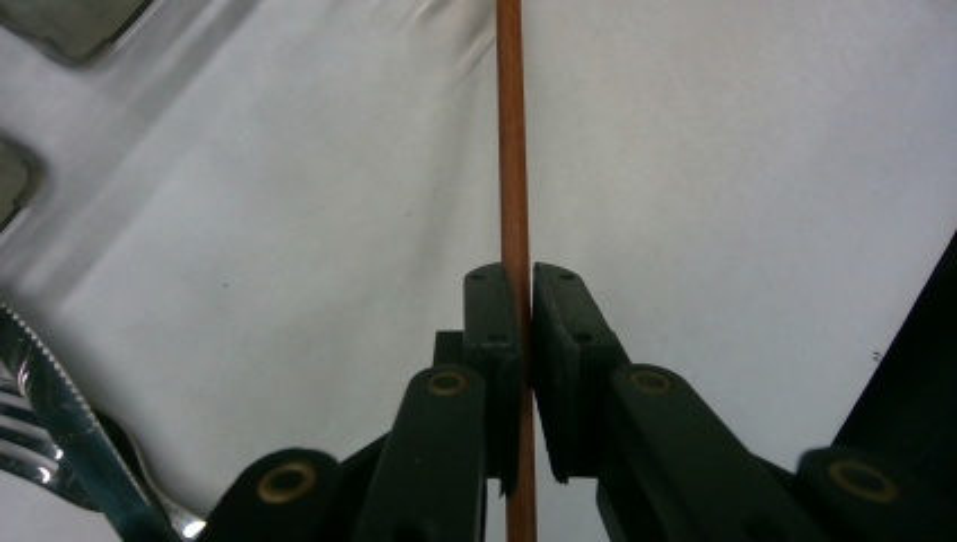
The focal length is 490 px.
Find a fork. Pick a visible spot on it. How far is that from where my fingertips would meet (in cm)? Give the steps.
Where the fingertips would meet: at (522, 299), depth ≈ 11.2 cm
Fork: at (68, 448), depth ≈ 12.8 cm
Forward = object depth − fingertip depth = 12.8 − 11.2 = 1.6 cm
Right of the fingertips ≈ -11.8 cm
Down from the fingertips ≈ 4.0 cm
Distance = √(forward² + right² + down²) = √(1.6² + (-11.8)² + 4.0²) = 12.6 cm
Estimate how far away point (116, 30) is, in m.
0.140
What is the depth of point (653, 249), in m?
0.149
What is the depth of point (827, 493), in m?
0.051
